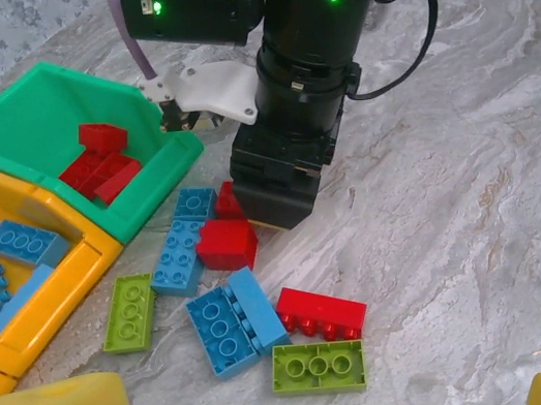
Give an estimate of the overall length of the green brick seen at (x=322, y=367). 6.4 centimeters.
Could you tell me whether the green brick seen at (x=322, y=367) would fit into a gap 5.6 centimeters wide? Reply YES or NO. YES.
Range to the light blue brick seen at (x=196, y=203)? 36.4 centimeters.
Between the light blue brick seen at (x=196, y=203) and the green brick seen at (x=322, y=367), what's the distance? 18.6 centimeters.
